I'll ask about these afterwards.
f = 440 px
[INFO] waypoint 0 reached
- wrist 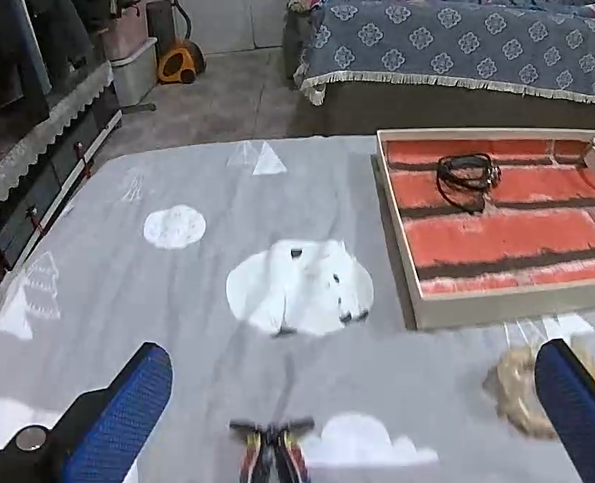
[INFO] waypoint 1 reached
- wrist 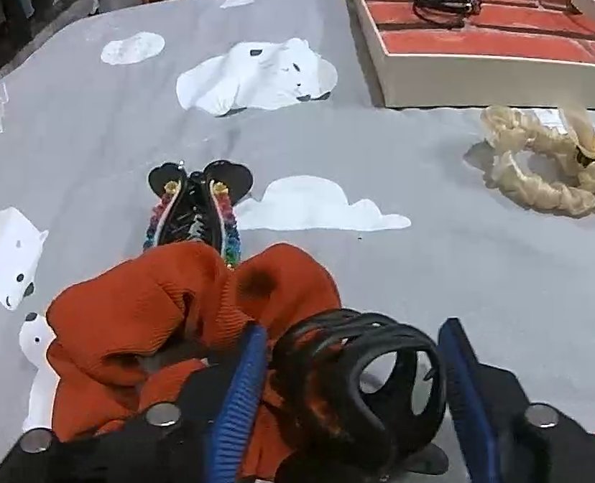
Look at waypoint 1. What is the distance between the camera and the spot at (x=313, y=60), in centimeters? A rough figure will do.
The spot at (x=313, y=60) lies at roughly 30 cm from the camera.

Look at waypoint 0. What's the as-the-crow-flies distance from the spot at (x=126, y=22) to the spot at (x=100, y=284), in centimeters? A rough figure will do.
A string stretched from the spot at (x=126, y=22) to the spot at (x=100, y=284) would measure 262 cm.

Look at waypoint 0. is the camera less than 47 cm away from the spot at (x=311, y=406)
Yes

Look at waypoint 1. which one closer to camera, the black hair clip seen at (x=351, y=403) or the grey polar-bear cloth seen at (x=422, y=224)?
Out of the black hair clip seen at (x=351, y=403) and the grey polar-bear cloth seen at (x=422, y=224), closest to the camera is the black hair clip.

